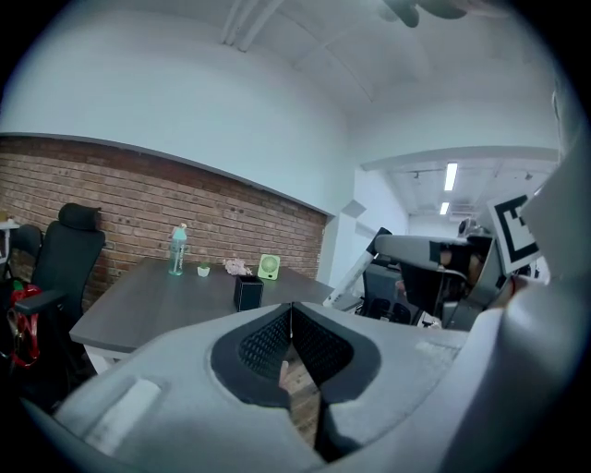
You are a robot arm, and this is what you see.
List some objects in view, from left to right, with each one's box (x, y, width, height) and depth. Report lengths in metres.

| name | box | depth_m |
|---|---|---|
| teal bottle | [169, 224, 18, 51] | 0.597 |
| small potted plant | [198, 262, 13, 15] | 0.691 |
| black box | [234, 275, 29, 36] | 0.476 |
| green square clock | [258, 254, 22, 26] | 0.950 |

